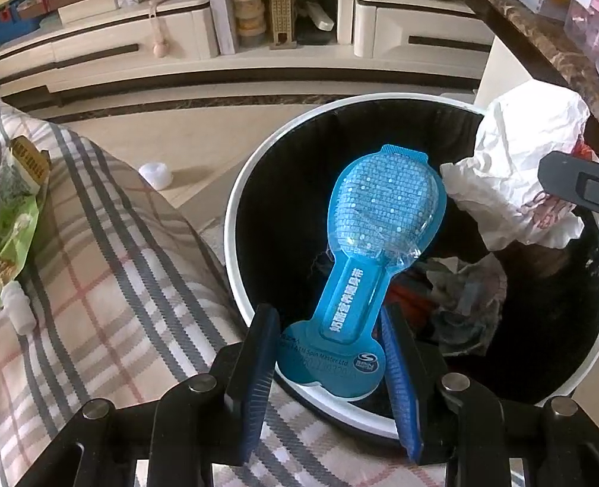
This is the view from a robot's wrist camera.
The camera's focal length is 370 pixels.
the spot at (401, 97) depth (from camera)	21.4 cm
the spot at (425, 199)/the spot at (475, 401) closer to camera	The spot at (475, 401)
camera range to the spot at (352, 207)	13.2 cm
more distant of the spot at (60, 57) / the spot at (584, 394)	The spot at (60, 57)
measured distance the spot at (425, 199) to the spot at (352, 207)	2.8 cm
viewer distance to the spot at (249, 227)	17.3 cm
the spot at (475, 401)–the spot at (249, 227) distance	12.9 cm
